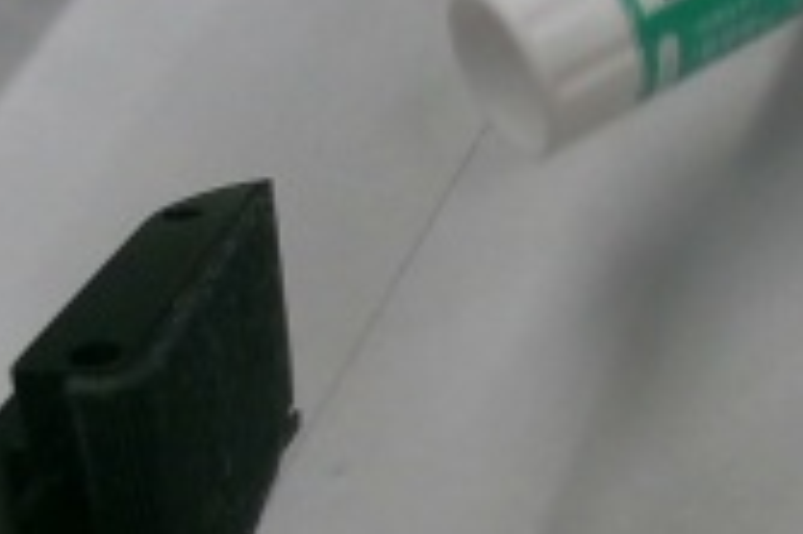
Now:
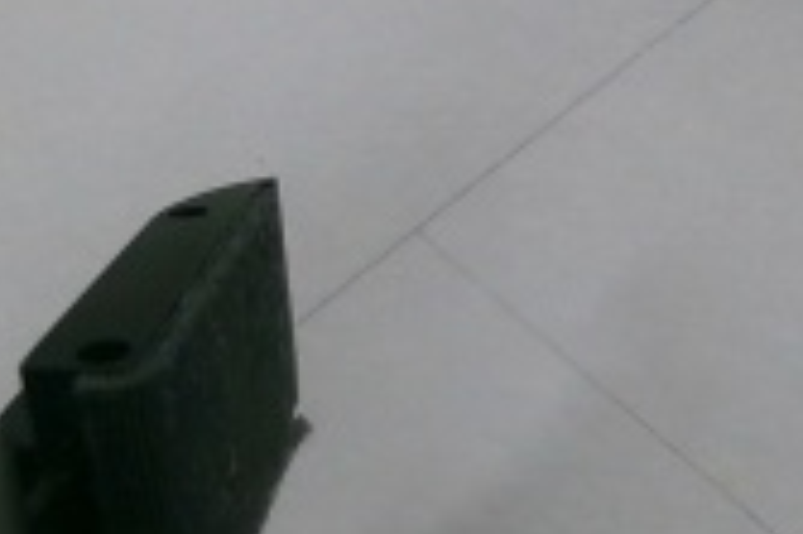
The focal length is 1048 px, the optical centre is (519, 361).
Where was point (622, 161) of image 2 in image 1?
out of view
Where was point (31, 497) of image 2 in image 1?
on the gripper
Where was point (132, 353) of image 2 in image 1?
on the gripper
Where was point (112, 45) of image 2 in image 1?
out of view
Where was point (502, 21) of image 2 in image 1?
out of view
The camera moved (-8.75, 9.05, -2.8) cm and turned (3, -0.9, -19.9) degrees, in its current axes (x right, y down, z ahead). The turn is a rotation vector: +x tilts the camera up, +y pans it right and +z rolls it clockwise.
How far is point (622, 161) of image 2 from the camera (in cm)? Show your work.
In image 1: out of view, so can't triangulate
Depth ≈ 17.4 cm
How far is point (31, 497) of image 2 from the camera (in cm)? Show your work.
In image 1: it moves with the camera, so can't triangulate
Depth ≈ 7.7 cm
